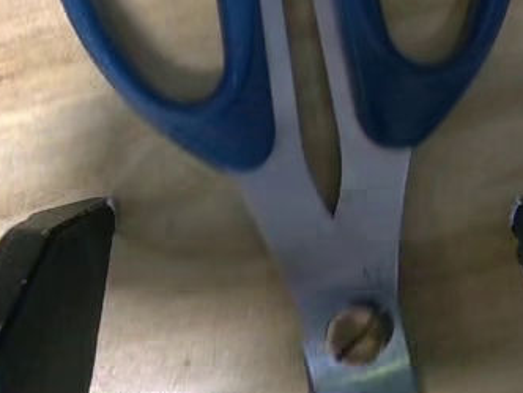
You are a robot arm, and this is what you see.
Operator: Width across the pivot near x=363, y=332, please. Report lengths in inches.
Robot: 0.5 inches
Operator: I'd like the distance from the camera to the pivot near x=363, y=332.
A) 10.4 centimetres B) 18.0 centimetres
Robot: A)
